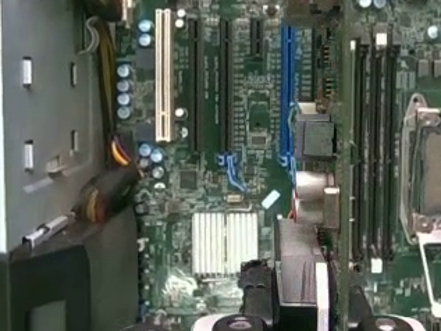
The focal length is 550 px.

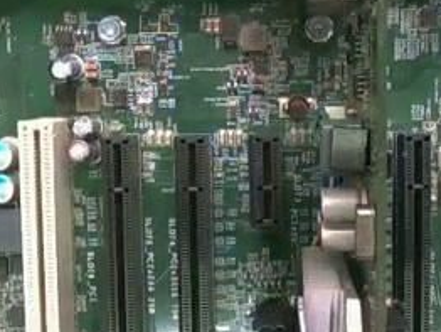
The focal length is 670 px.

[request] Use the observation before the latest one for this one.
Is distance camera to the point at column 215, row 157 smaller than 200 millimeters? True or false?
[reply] False.
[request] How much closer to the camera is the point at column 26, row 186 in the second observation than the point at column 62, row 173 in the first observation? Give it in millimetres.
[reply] 122 millimeters.
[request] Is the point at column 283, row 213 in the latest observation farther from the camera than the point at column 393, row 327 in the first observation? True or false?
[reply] True.
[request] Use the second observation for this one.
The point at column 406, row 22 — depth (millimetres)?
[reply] 181 millimeters.
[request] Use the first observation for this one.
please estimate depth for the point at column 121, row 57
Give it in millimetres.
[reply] 368 millimeters.
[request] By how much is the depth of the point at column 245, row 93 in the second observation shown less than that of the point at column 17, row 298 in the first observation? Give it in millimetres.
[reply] 57 millimeters.
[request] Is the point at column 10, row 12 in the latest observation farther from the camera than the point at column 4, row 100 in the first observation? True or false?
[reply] False.
